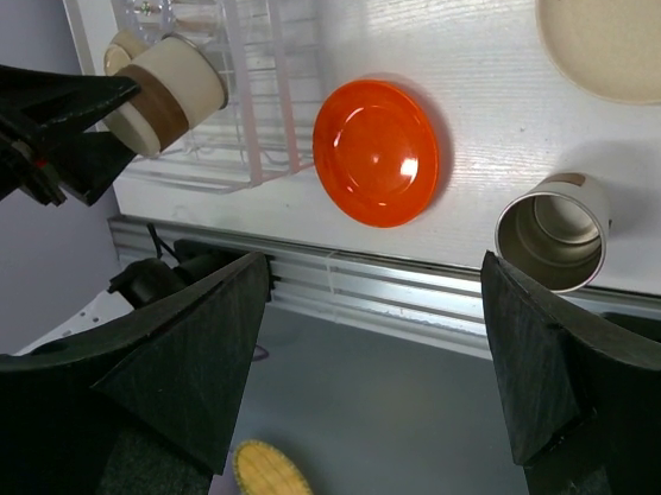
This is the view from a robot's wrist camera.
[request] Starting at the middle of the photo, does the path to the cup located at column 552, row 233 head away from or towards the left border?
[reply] away from
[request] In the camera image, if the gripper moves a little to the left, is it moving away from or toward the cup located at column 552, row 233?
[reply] away from
